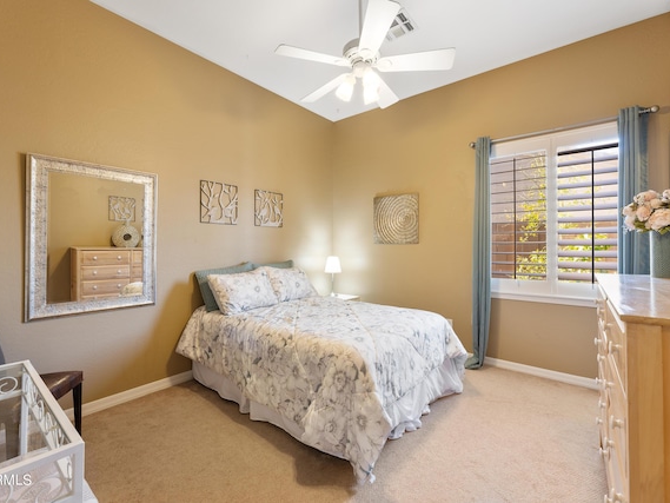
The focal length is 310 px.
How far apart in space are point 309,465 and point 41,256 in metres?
2.20

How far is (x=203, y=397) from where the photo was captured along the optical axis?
2.59 meters

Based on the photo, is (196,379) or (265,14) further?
(196,379)

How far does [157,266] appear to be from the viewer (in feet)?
8.74

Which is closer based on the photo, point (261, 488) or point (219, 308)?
point (261, 488)

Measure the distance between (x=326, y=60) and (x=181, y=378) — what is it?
291cm

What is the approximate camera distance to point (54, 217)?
2109 mm

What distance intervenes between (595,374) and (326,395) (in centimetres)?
253

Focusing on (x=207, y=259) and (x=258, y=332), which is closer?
(x=258, y=332)

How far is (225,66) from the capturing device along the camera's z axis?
313cm

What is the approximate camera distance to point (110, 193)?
2.38m

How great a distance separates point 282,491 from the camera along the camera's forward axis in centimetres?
160

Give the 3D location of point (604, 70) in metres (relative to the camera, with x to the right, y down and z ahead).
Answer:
(2.26, -1.53, 2.74)

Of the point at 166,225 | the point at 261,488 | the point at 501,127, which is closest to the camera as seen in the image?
the point at 261,488

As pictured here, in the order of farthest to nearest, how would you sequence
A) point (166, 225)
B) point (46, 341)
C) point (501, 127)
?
point (501, 127), point (166, 225), point (46, 341)

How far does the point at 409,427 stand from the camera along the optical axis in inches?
84.8

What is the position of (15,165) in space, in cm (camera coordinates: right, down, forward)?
(-207, -56, 196)

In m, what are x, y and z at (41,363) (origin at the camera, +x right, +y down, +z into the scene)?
(-2.01, 0.77, 2.08)

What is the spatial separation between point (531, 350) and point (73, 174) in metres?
4.16

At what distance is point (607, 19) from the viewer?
258 cm

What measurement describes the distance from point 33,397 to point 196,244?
203 centimetres

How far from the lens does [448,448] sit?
1.98 meters

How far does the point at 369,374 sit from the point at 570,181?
104 inches
